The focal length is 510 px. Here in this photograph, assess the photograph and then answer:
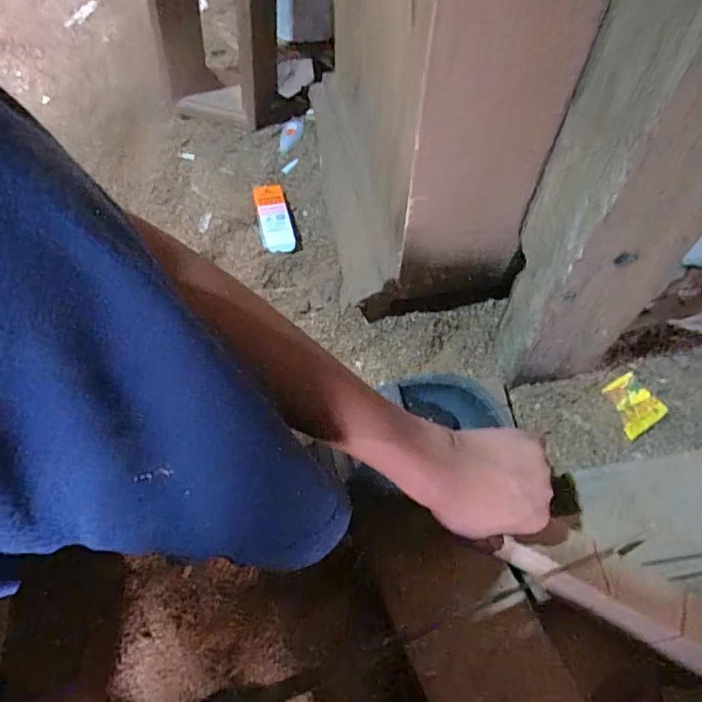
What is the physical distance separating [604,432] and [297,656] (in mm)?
385

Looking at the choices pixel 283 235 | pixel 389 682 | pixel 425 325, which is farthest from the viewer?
pixel 283 235

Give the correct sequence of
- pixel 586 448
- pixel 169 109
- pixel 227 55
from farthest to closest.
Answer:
pixel 227 55 > pixel 169 109 > pixel 586 448

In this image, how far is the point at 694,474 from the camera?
48.4 cm

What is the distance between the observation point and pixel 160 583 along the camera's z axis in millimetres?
493

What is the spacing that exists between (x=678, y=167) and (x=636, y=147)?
0.124ft

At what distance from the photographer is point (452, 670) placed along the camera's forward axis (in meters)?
0.454

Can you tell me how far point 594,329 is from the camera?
500mm

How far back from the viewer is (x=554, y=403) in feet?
1.837

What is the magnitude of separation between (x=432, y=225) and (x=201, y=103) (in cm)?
54.8

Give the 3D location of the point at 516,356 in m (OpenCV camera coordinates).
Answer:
(0.177, 0.006, 0.548)

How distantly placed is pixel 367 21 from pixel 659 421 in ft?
2.134

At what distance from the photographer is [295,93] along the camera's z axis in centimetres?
88.7

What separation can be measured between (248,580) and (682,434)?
1.551ft

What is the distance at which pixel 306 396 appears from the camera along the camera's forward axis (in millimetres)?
279

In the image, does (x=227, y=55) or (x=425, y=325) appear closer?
(x=425, y=325)

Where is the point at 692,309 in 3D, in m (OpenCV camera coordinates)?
(0.402, -0.048, 0.600)

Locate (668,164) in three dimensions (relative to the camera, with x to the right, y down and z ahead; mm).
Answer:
(216, -127, 347)

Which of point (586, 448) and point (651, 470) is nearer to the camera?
point (651, 470)

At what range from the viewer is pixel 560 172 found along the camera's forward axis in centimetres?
43.3

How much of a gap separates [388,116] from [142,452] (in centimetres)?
55.2

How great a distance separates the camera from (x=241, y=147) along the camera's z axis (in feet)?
2.681

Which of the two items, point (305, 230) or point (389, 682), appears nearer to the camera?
point (389, 682)
